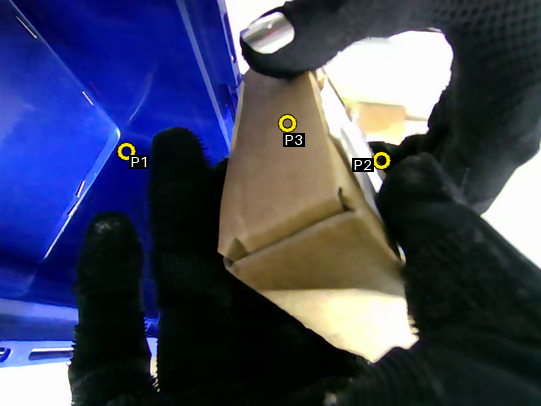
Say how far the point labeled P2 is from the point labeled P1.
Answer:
25.8 centimetres
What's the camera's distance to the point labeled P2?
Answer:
19.5 centimetres
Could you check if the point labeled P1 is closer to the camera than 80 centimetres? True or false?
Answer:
true
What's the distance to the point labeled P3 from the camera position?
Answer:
8.6 centimetres
